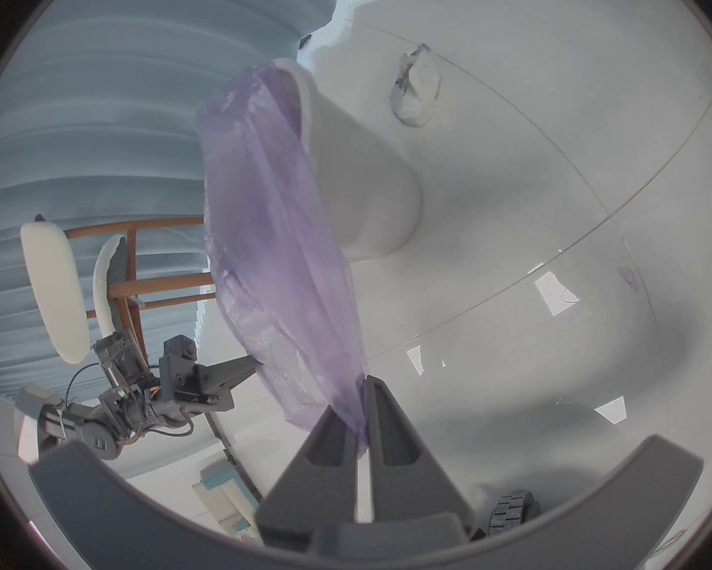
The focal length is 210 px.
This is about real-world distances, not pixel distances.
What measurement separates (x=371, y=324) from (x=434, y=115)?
0.399 meters

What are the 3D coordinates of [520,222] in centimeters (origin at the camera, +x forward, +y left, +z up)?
(23.5, -22.8, 8.6)

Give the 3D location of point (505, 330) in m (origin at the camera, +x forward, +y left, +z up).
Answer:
(0.264, -0.220, -0.068)

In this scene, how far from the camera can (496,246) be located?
0.855 feet

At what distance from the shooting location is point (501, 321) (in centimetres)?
26.7

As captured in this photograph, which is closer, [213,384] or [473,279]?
[213,384]

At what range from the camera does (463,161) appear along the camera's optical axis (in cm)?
26.6

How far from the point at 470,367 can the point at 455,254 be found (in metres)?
0.186

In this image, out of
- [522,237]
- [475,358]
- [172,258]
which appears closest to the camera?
[522,237]

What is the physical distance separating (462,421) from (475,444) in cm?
6.1

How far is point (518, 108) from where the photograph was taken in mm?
194

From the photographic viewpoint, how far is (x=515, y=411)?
258mm

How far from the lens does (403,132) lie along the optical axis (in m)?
0.310

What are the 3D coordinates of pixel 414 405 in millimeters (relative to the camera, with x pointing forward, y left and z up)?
(378, -115, -241)

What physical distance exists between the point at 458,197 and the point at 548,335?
0.243m

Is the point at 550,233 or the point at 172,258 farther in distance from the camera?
the point at 172,258

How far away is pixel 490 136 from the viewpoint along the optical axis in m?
0.232

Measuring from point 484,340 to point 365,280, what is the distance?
0.785ft

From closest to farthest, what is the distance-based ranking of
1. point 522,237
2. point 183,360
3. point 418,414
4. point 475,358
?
1. point 183,360
2. point 522,237
3. point 475,358
4. point 418,414

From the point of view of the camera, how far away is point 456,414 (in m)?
0.326

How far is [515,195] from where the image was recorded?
23.2 cm

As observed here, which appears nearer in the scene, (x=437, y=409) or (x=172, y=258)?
(x=437, y=409)

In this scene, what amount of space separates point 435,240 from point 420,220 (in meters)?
0.041
